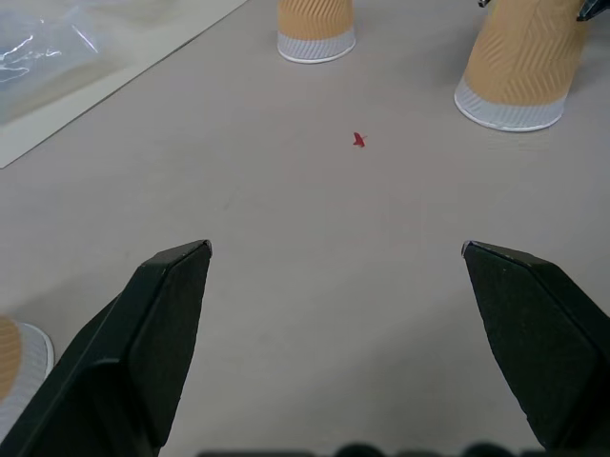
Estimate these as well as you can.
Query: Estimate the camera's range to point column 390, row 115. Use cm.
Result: 28.2 centimeters
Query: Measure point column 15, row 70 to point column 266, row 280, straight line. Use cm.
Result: 34.8 centimeters
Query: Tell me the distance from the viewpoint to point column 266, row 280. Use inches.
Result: 8.1 inches
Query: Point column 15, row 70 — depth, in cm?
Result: 35.9 centimeters
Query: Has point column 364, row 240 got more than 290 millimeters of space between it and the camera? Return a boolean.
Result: false
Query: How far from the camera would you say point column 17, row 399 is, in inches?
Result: 6.7 inches
